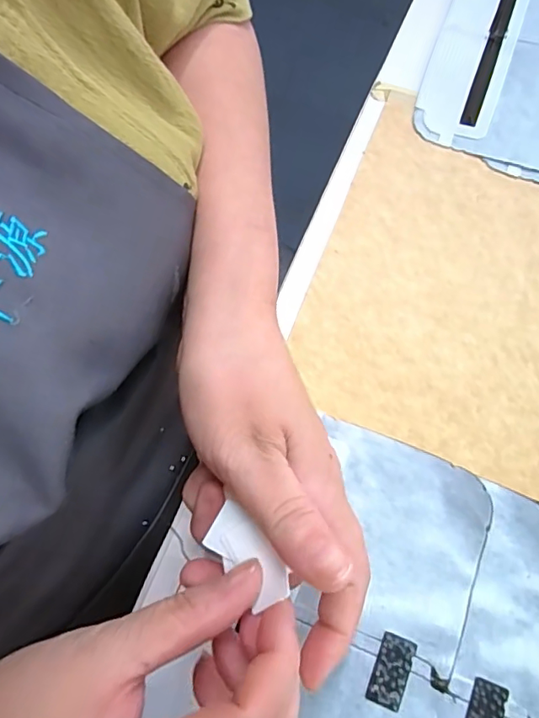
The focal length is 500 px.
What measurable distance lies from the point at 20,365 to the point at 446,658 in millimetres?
222

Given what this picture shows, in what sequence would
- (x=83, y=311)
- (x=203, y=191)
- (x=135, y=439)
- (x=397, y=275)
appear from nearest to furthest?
(x=83, y=311), (x=203, y=191), (x=135, y=439), (x=397, y=275)

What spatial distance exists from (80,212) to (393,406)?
0.181 m

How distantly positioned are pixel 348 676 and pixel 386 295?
0.193 meters

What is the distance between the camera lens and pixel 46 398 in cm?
17.6

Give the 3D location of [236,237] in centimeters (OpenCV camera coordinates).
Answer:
(-1.4, -5.6, 22.6)

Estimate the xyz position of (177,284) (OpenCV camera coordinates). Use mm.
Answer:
(-39, -35, 228)

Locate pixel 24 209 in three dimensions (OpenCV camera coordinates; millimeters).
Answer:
(-76, -48, 165)

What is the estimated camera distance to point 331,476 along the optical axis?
0.203 m

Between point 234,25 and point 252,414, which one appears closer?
point 252,414

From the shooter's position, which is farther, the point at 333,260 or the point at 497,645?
the point at 333,260

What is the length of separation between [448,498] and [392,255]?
0.470 ft

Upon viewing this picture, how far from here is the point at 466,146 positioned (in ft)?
1.011

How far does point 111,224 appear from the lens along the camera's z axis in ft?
0.609

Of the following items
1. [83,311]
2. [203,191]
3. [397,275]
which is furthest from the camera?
[397,275]

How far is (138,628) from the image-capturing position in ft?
0.607

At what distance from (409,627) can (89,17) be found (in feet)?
0.946

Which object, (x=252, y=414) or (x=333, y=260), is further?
(x=333, y=260)

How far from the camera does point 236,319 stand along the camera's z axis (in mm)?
211

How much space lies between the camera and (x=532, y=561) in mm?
246

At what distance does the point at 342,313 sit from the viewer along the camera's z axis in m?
0.289

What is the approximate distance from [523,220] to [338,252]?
11.7 cm

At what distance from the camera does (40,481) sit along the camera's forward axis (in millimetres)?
189
